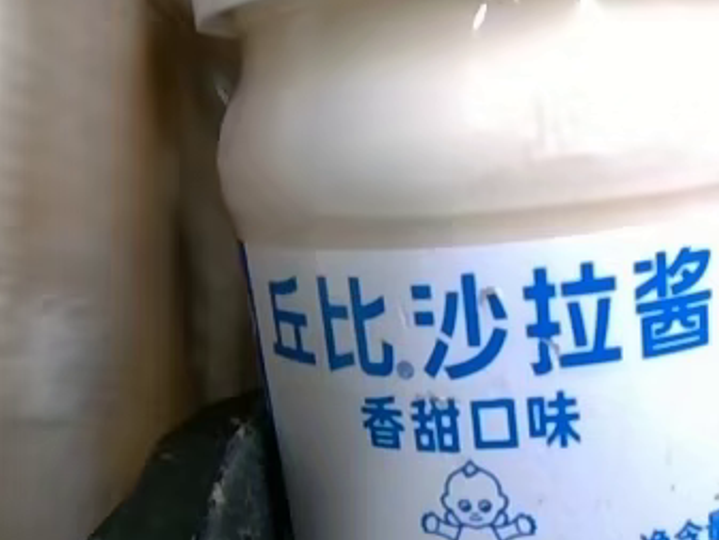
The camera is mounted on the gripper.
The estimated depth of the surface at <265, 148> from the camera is 7.2 centimetres.
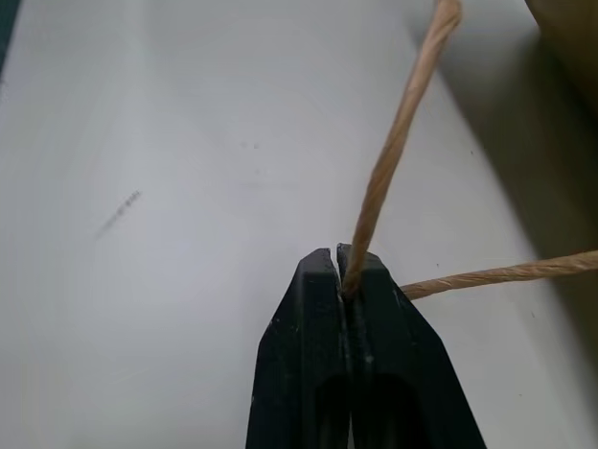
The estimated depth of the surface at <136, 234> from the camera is 11.6 centimetres.
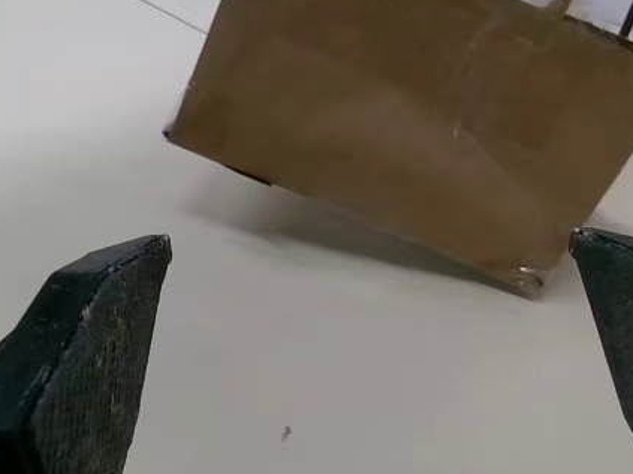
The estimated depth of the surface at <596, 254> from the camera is 9.6 centimetres.
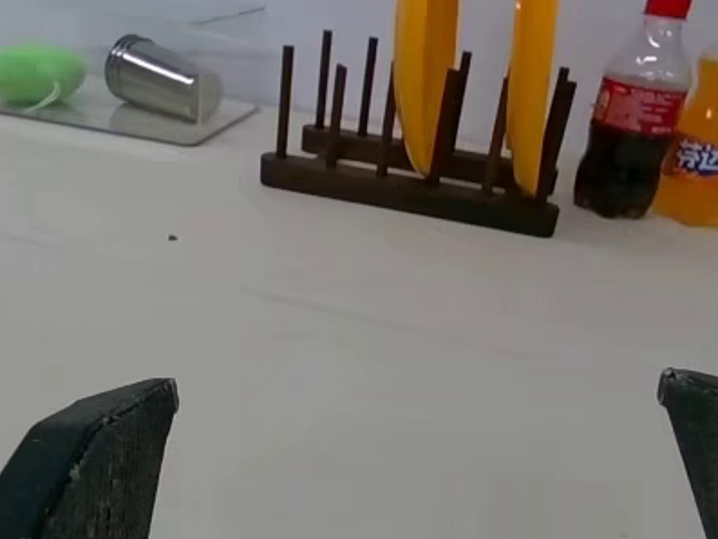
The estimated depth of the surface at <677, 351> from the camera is 36.2 centimetres.
